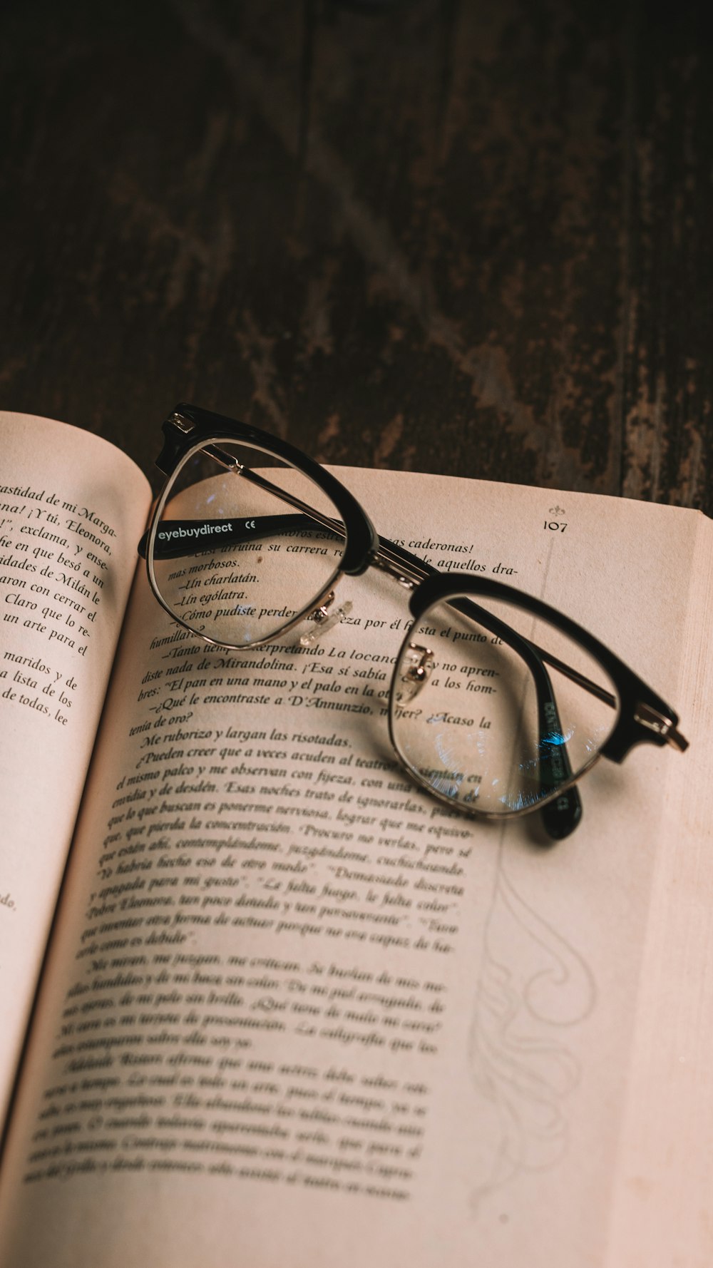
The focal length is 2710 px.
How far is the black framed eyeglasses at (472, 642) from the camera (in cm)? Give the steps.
Edges: (172, 411), (682, 749)
Actual size ≈ 13.2 cm
Size in the image = √((682 - 172)² + (749 - 411)²) = 612 px
Depth = focal length × actual size / size in the image = 2710 × 13.2 / 612 = 58.5 cm
